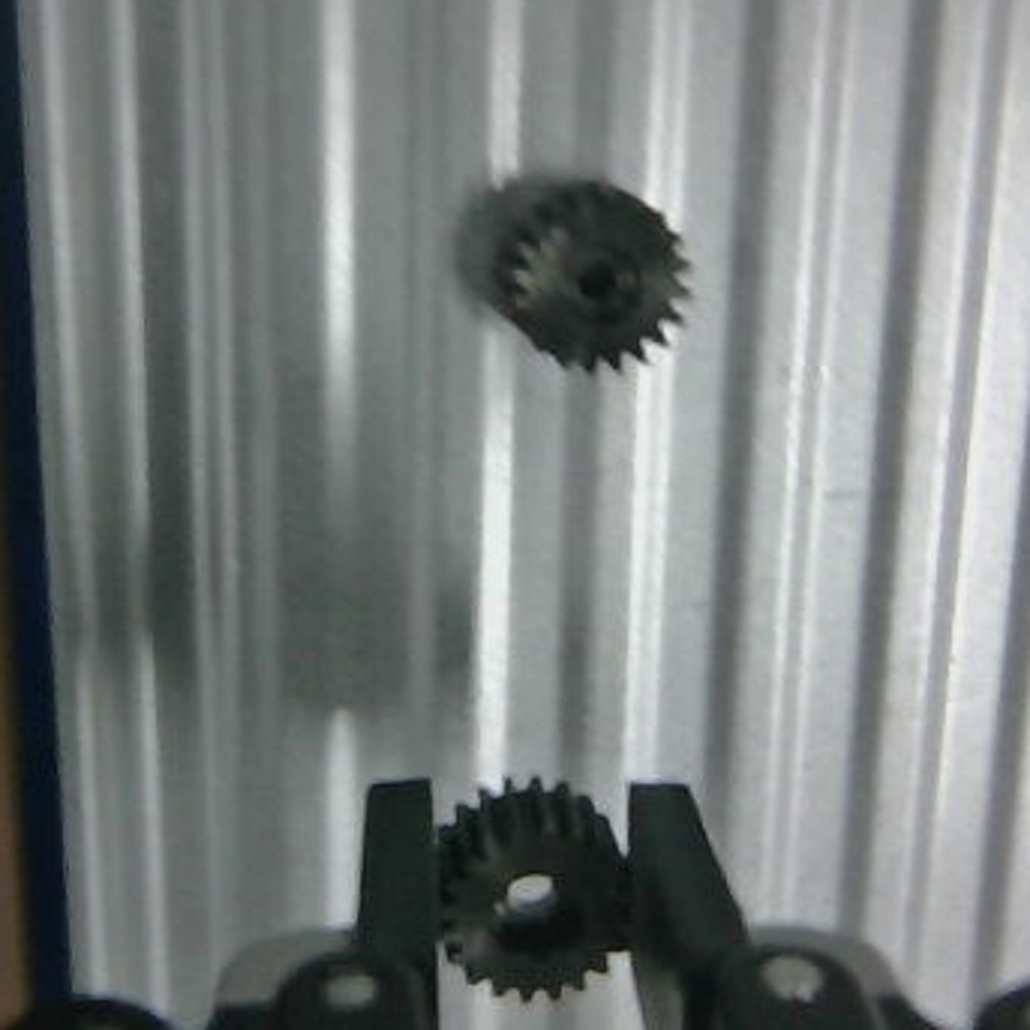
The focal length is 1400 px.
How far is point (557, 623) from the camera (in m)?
0.19
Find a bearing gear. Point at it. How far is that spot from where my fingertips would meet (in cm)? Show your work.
Where the fingertips would meet: at (529, 869), depth ~ 16.0 cm
Bearing gear: at (530, 860), depth ~ 14.1 cm
Forward = object depth - fingertip depth = 14.1 - 16.0 = -1.9 cm
Right of the fingertips ~ -0.1 cm
Down from the fingertips ~ -0.8 cm
Straight-line distance = sqrt(forward**2 + right**2 + down**2) = sqrt((-1.9)**2 + (-0.1)**2 + (-0.8)**2) = 2.1 cm
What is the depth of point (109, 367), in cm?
17.6
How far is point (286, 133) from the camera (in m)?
0.17
